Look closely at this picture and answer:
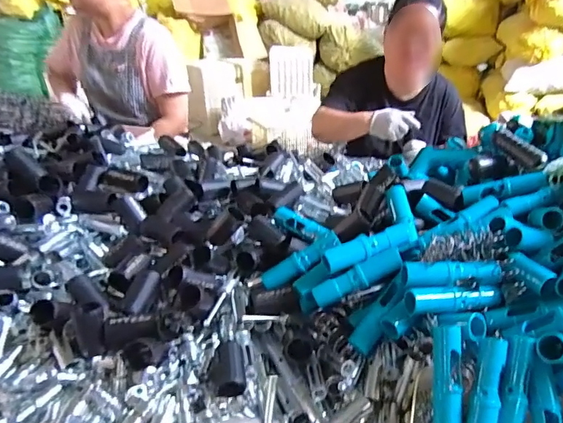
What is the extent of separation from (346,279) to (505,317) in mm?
197

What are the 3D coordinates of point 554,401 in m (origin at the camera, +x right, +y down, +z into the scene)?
(0.278, 0.192, 0.378)

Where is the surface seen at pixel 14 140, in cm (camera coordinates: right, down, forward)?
(-60.3, -15.0, 117.5)

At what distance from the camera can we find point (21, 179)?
2.542ft

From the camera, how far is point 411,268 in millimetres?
480

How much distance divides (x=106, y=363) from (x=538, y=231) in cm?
56.4

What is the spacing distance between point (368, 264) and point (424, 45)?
1072mm

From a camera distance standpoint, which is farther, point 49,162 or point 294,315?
point 49,162

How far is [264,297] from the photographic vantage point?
58.2 cm

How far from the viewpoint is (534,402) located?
0.384 m

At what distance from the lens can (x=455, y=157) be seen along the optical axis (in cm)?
74.3

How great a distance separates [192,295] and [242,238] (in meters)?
0.132

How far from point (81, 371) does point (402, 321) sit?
39.3cm

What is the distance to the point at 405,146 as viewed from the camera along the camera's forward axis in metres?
1.348

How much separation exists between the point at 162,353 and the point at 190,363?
0.037 meters

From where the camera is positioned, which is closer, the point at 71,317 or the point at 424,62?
the point at 71,317

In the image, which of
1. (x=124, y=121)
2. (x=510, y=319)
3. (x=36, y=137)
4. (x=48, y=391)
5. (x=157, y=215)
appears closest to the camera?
(x=510, y=319)

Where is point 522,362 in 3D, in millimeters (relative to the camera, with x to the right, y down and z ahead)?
(249, 154, 394)

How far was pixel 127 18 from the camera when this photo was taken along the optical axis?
169.2 centimetres

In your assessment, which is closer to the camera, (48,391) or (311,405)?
(311,405)

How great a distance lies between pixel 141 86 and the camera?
1.695m

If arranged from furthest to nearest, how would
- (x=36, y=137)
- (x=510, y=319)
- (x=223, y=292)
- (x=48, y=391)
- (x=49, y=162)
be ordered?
(x=36, y=137) → (x=49, y=162) → (x=223, y=292) → (x=48, y=391) → (x=510, y=319)

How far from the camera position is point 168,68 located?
1661 mm
